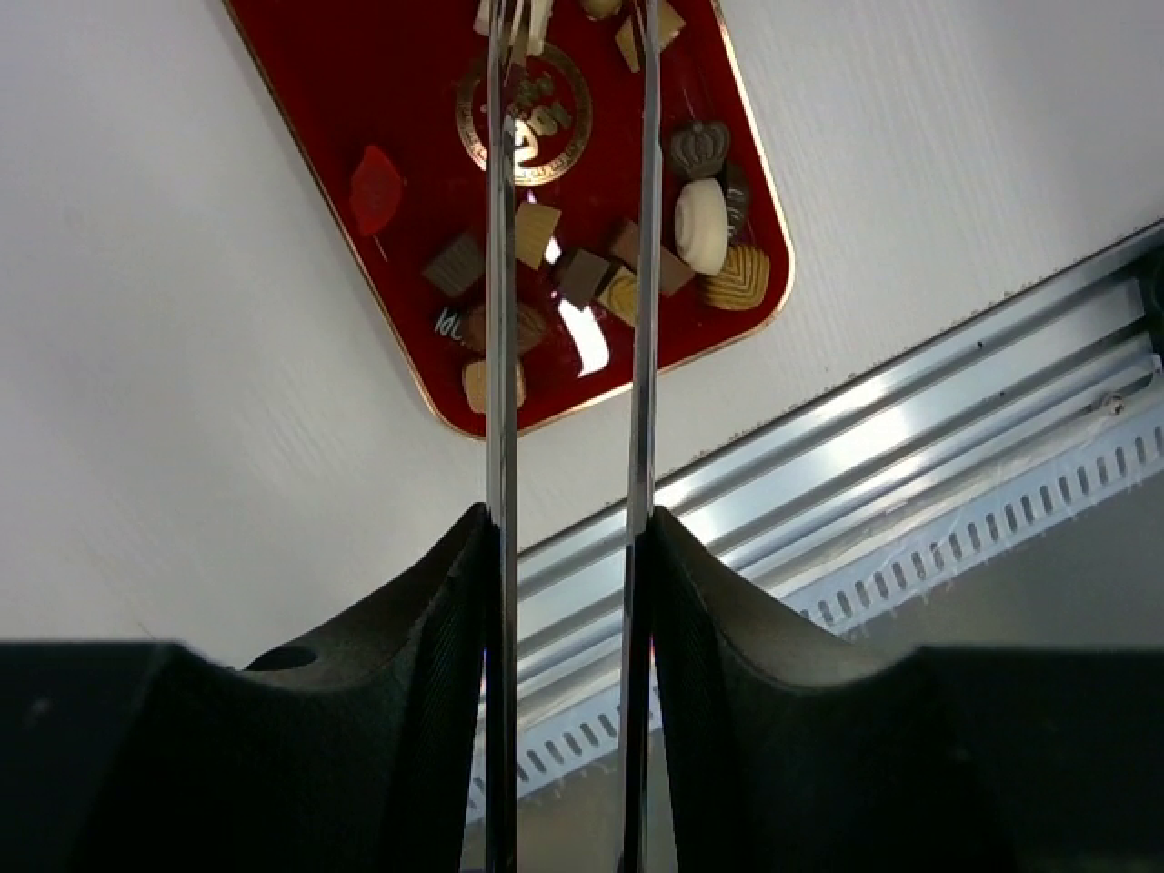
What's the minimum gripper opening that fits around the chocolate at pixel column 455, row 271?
0.9 in

